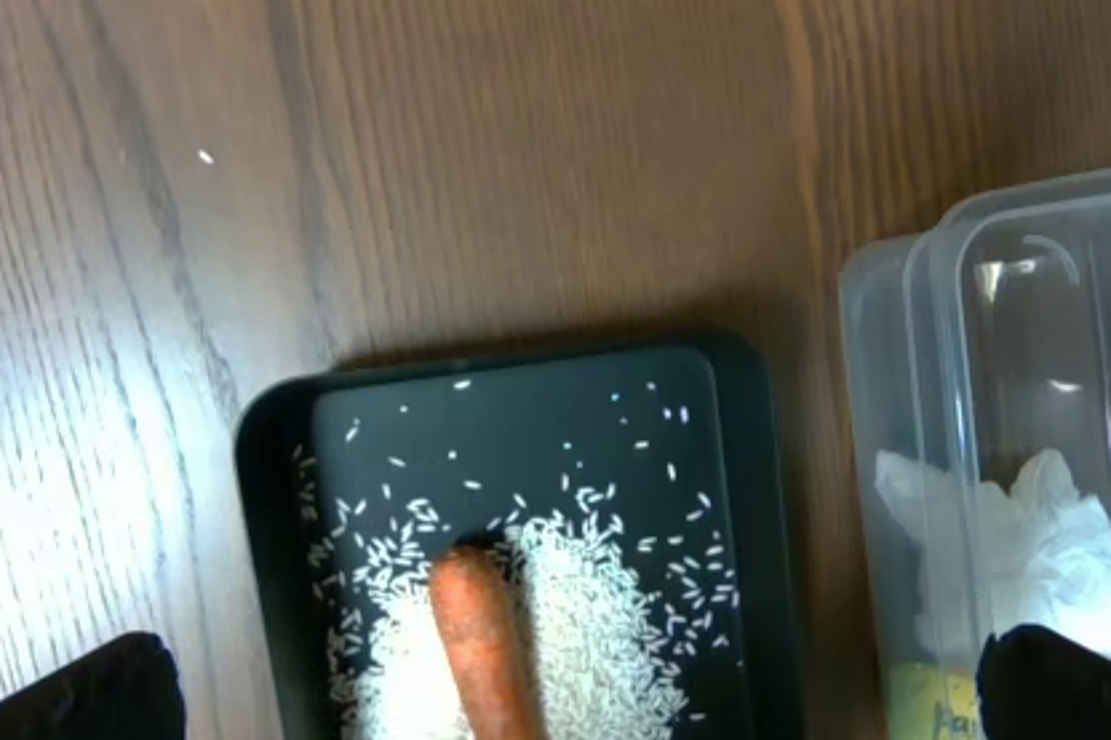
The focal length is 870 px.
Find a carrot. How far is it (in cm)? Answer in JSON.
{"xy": [471, 605], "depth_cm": 31.8}
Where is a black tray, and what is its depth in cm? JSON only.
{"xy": [548, 418], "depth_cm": 34.0}
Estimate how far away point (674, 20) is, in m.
0.334
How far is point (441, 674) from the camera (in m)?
0.344
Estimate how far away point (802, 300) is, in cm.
35.0
